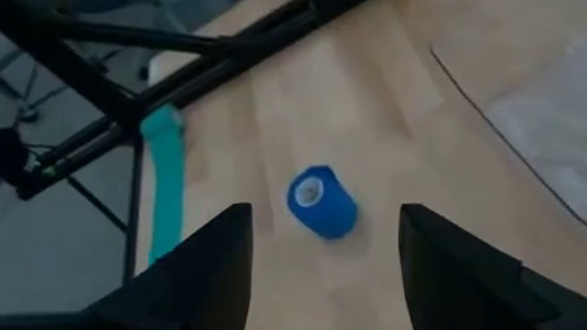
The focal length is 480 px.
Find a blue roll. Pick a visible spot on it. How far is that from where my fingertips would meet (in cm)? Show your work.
Where the fingertips would meet: at (317, 222), depth ≈ 10.9 cm
Blue roll: at (321, 205), depth ≈ 44.2 cm
Forward = object depth - fingertip depth = 44.2 - 10.9 = 33.3 cm
Right of the fingertips ≈ 3.6 cm
Down from the fingertips ≈ 4.2 cm
Distance = sqrt(forward^2 + right^2 + down^2) = sqrt(33.3^2 + 3.6^2 + 4.2^2) = 33.8 cm
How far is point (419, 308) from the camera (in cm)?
9.0
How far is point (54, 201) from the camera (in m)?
2.269
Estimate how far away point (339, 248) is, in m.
0.463
